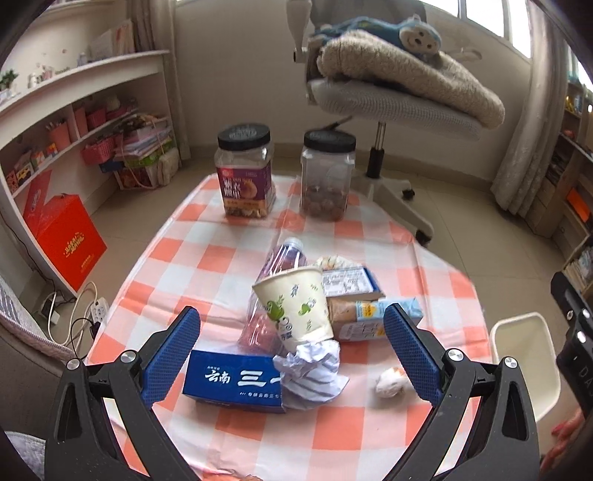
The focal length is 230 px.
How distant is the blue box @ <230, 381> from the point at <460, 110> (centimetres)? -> 69 centimetres or so.
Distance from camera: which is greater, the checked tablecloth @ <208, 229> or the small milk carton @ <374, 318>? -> The checked tablecloth.
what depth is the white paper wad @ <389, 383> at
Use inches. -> About 8 inches from the camera.
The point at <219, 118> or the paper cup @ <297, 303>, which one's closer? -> The paper cup @ <297, 303> is nearer the lens.
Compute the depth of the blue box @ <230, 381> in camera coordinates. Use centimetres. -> That's 20 centimetres.
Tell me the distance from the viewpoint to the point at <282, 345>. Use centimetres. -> About 22 centimetres from the camera.
